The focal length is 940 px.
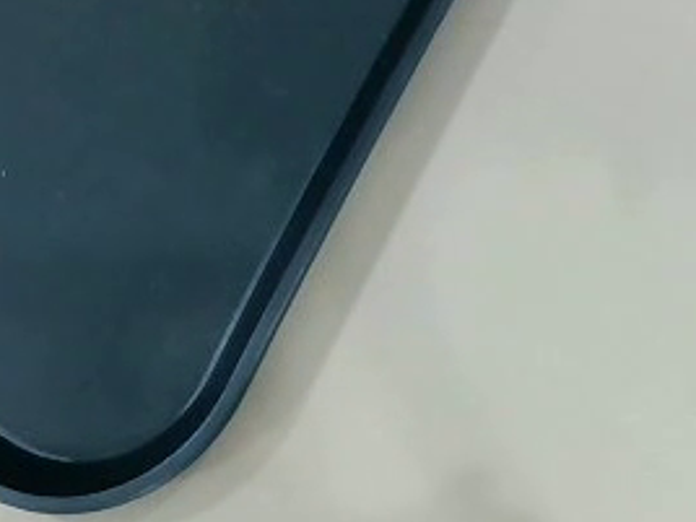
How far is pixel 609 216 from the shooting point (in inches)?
9.96

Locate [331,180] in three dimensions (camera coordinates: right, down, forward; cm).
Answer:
(-0.5, -2.3, 26.3)

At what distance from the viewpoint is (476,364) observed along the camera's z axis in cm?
25.0

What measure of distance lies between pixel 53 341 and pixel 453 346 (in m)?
0.116

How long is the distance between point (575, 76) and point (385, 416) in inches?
4.38

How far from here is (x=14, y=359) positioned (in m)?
0.268

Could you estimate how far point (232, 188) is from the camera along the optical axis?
268 mm

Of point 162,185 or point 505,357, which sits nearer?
point 505,357

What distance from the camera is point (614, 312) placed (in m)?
0.247

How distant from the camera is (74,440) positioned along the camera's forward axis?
260 mm

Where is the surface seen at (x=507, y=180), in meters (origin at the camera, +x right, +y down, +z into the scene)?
(0.044, -0.023, 0.260)

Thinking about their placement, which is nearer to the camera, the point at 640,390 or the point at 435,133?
the point at 640,390

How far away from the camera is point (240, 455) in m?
0.255

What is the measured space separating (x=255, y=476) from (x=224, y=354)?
0.035m

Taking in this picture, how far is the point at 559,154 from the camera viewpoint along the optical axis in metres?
0.259

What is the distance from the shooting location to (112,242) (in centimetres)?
27.0

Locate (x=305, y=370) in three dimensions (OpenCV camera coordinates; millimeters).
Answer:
(-12, 30, 257)

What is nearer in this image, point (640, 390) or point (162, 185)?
point (640, 390)

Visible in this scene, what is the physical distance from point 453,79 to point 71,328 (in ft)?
0.433

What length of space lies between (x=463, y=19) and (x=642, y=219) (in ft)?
0.260

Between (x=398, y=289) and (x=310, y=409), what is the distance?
41 millimetres
